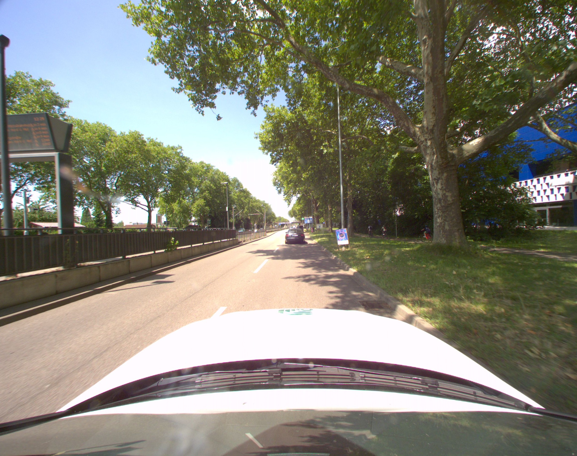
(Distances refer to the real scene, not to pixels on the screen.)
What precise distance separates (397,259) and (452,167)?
3.95 metres

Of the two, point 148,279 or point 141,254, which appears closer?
point 148,279

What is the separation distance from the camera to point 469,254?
717 centimetres

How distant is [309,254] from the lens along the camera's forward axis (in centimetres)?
1149

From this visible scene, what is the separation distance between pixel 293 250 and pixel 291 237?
5062 mm

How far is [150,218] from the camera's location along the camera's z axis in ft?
142

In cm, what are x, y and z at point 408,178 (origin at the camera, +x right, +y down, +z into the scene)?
(1402, -572, 2603)

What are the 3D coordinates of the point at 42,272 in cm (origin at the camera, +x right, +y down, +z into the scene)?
(-518, 94, 447)

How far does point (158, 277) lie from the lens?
649cm

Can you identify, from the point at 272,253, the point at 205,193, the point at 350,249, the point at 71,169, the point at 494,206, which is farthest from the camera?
the point at 205,193

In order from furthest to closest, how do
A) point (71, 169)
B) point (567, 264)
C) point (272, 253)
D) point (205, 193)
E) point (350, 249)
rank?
point (205, 193), point (272, 253), point (350, 249), point (567, 264), point (71, 169)

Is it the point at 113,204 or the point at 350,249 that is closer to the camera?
the point at 350,249

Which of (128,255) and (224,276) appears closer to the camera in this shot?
(224,276)

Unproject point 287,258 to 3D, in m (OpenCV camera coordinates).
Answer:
(-0.24, 1.48, 10.12)

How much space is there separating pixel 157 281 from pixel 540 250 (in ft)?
59.4

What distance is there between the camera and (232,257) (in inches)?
429

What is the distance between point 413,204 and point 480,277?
904 inches

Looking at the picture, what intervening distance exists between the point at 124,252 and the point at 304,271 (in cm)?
564

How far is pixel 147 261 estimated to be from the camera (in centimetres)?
751

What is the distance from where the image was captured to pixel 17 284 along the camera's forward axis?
13.2 ft

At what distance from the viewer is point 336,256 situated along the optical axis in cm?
998

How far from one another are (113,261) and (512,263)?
11.0 m

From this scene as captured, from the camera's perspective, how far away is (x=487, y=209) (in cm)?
1989
